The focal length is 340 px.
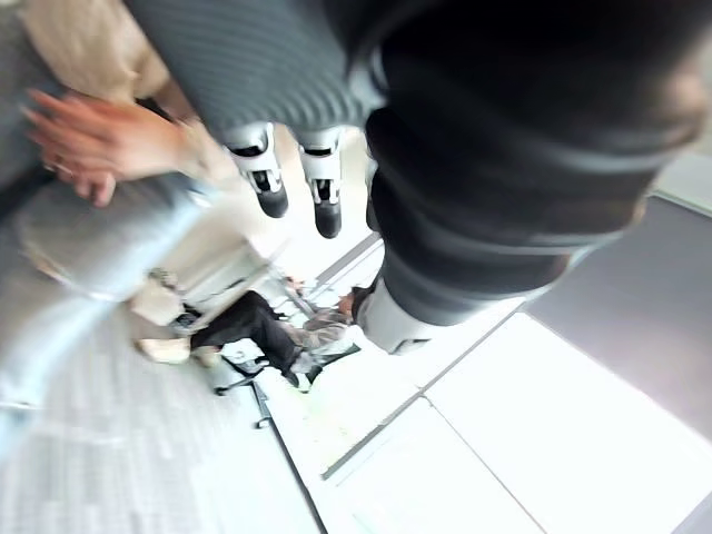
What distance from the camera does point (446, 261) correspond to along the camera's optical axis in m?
0.124

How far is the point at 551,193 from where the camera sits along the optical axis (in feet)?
0.217

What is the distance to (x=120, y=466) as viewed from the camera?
3.975 ft

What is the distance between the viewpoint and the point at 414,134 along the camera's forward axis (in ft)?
0.213

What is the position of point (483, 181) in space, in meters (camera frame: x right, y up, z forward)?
(0.027, 0.021, 0.075)

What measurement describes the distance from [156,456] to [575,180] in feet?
5.853

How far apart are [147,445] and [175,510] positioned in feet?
0.971

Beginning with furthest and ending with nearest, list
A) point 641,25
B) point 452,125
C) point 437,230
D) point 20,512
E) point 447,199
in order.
point 20,512, point 437,230, point 447,199, point 452,125, point 641,25

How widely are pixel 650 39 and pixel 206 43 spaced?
0.063m

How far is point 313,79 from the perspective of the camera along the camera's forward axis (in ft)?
0.199

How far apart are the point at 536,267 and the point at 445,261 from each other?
0.103ft

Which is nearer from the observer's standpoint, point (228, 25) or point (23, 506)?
point (228, 25)

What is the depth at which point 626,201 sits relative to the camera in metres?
0.066

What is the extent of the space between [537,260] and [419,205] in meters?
0.050

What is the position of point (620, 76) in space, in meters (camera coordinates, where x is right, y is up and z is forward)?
(0.035, 0.028, 0.046)

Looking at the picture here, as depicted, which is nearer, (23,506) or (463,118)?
(463,118)

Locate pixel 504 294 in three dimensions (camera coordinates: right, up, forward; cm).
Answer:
(5.3, -0.6, 12.8)

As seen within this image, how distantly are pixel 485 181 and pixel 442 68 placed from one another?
3.1cm

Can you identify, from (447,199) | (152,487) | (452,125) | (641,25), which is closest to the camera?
(641,25)

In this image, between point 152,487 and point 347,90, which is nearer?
point 347,90

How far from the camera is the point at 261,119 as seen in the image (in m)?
0.078

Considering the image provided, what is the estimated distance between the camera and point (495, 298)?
0.435ft

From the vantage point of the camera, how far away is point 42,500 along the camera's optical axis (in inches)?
34.78
